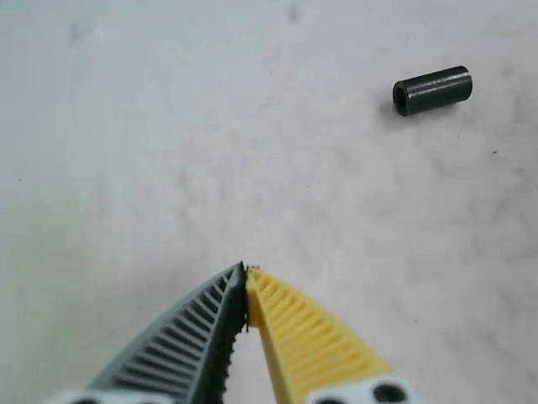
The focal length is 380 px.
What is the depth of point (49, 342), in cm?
16.8
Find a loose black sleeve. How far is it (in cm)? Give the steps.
Position in the image: (433, 89)
Endpoints: (428, 73), (437, 108)
Apparent size = √((437 − 428)² + (108 − 73)²) = 36 px
Physical size ≈ 1.8 cm
Distance = focal length × physical size / apparent size = 380 × 1.8 / 36 = 19.0 cm
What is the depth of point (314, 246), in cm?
17.7
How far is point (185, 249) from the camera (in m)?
0.181
